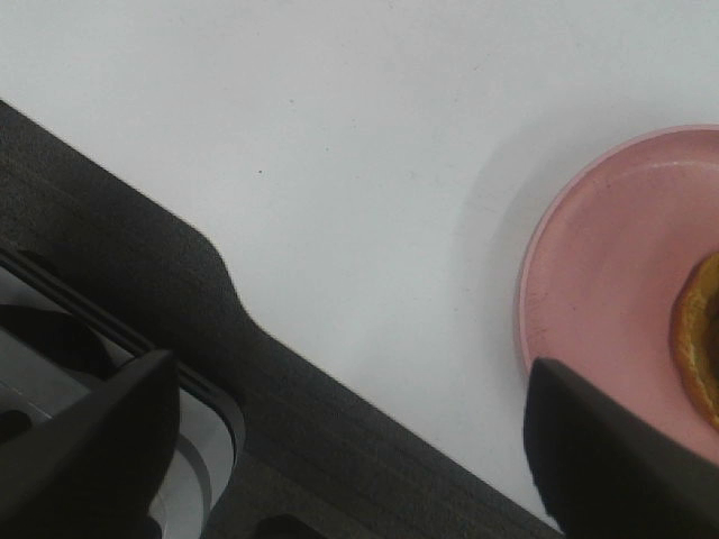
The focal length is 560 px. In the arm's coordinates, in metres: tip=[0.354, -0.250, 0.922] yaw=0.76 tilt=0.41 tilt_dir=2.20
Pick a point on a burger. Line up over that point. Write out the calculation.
Burger: pixel (699, 337)
Spot straight below the gripper: (333, 321)
Error right in the picture ≈ 0.183 m
Error up in the picture ≈ -0.005 m
Picture right, in the arm's axes = (cos(yaw), sin(yaw)) = (cos(0.76), sin(0.76)) = (0.725, 0.689)
Picture up, in the arm's axes = (-sin(yaw), cos(yaw)) = (-0.689, 0.725)
Move = error right × picture right + error up × picture up = 0.183 × (0.725, 0.689) + (-0.005) × (-0.689, 0.725) = (0.136, 0.122) m
Target = tip + move = (0.354, -0.250) + (0.136, 0.122) = (0.490, -0.128) m
Distance to move = √(0.136² + 0.122²) = 0.183 m
Lined up before the move (within 0.02 m)? 0.183 ≥ 0.02, so no
